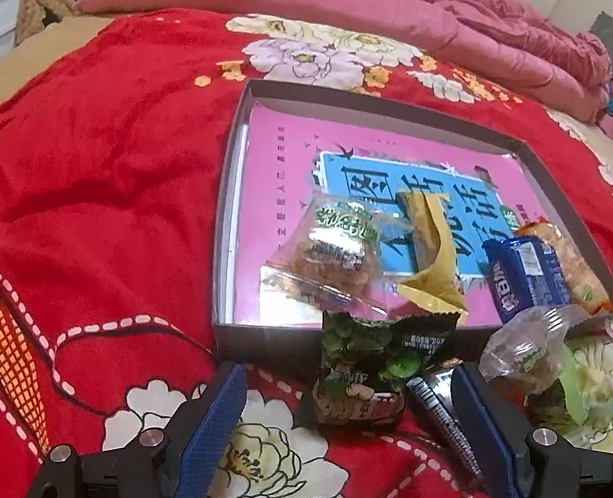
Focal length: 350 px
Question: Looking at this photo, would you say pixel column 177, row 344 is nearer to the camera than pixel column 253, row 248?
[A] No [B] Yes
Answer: B

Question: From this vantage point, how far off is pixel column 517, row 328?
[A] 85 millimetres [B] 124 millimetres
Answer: B

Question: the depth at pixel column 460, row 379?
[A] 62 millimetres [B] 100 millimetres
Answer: B

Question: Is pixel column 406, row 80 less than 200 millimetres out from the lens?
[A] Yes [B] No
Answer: B

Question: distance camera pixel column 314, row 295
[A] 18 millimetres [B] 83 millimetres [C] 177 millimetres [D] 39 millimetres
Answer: C

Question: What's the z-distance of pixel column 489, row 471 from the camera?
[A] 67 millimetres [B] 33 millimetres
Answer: A

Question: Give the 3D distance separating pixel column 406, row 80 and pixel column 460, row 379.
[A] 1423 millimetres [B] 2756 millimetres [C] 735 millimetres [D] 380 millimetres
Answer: D

